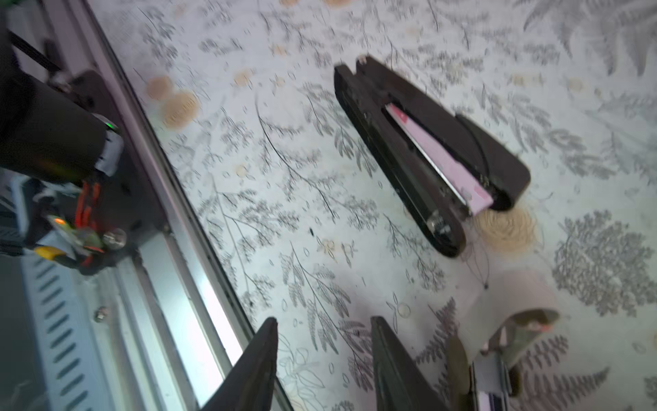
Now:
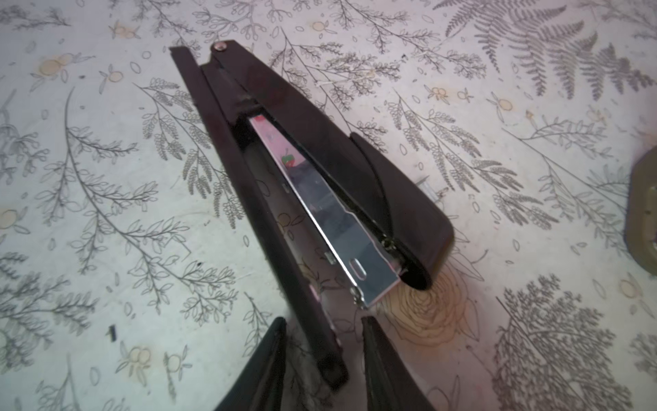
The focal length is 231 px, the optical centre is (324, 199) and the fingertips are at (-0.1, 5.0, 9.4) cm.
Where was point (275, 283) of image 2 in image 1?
[403, 209]
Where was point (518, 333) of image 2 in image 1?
[574, 245]
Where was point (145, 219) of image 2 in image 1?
[316, 171]
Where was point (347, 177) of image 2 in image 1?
[455, 141]
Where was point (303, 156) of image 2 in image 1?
[423, 129]
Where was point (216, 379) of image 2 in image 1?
[372, 258]
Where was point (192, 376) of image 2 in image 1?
[358, 256]
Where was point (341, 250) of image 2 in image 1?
[453, 183]
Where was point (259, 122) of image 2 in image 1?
[392, 108]
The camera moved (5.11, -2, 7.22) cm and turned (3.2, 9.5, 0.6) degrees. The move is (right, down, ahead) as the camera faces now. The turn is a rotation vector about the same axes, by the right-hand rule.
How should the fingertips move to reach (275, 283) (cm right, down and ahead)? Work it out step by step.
In image 1: (403, 209)
Lens distortion: small
Without the rotation = (403, 209) rotated by (-3.2, -9.5, -0.6) degrees = (363, 221)
Disparity in x = 363 - 275 = 88 px
Pixels from centre = 363 - 324 = 39 px
Depth = (focal length * move right - pixels from centre * move ahead) / disparity = (231 * 5.11 - 39 * 7.22) / 88 = (1180.41 - 281.58) / 88 = 898.83 / 88 = 10.2 cm
Right of the camera ~ -2.2 cm
Down from the camera ~ 3.5 cm
Offset = (right, down, depth) - fingertips = (-2.2, 3.5, 10.2) - (-0.1, 5.0, 9.4) = (-2.1, -1.5, 0.8) cm
Between the fingers? maybe
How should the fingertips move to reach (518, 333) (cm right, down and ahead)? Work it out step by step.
In image 1: (574, 245)
Lens distortion: small
Without the rotation = (574, 245) rotated by (-3.2, -9.5, -0.6) degrees = (506, 249)
Disparity in y = 249 - 333 = -84 px
Pixels from centre = 249 - 199 = 50 px
Depth = (focal length * move down - pixels from centre * move ahead) / disparity = (231 * (-2) - 50 * 7.22) / (-84) = (-462 - 361) / (-84) = -823 / (-84) = 9.8 cm
Right of the camera ~ 8.3 cm
Down from the camera ~ 5.3 cm
Offset = (right, down, depth) - fingertips = (8.3, 5.3, 9.8) - (-0.1, 5.0, 9.4) = (8.4, 0.3, 0.4) cm
Between the fingers? no
